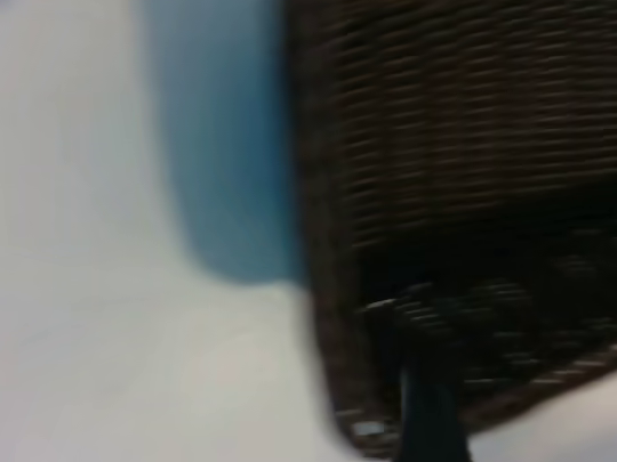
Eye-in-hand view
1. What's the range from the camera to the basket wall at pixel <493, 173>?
324 mm
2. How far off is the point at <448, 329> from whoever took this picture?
299 mm
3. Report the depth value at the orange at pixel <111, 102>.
no orange in this image
